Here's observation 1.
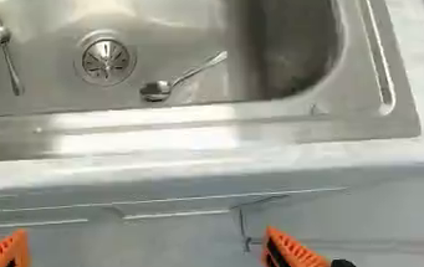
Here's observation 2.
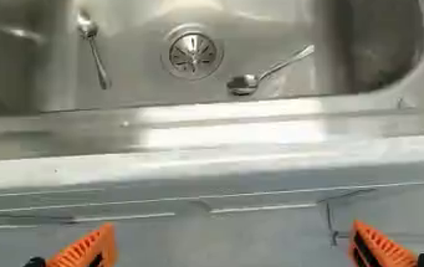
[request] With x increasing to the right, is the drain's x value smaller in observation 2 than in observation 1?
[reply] no
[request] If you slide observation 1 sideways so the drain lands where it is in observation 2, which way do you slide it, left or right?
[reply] right
